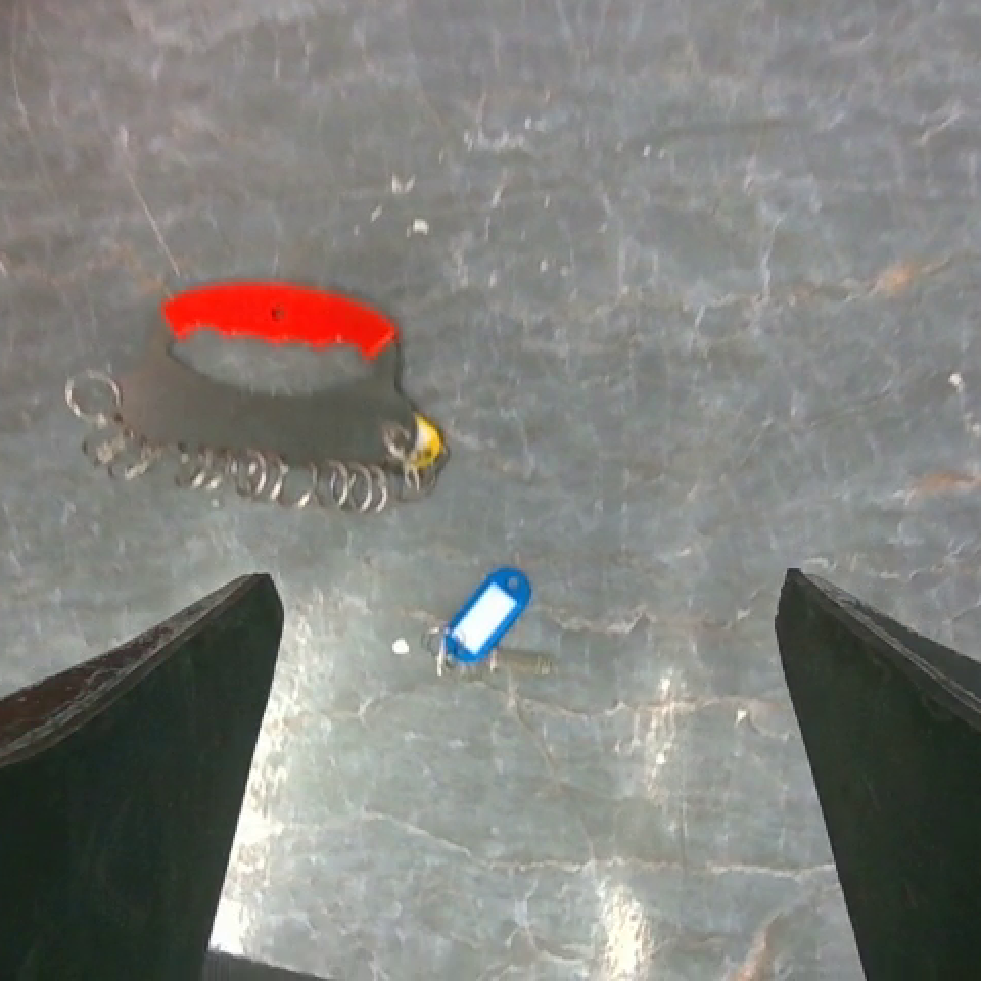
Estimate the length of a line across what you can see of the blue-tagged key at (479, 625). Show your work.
Physical span ~ 5.0 cm
Endpoints: (453, 659), (522, 572)
Span in the image = sqrt((522 - 453)**2 + (659 - 572)**2) = 111 px
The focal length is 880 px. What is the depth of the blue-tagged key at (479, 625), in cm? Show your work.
Depth = focal length * physical span / span in the image = 880 * 5.0 / 111 = 39.6 cm
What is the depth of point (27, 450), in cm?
42.6
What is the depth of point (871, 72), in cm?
43.4
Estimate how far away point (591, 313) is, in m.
0.42
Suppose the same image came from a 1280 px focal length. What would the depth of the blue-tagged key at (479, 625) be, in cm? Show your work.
Depth = focal length * physical span / span in the image = 1280 * 5.0 / 111 = 57.7 cm
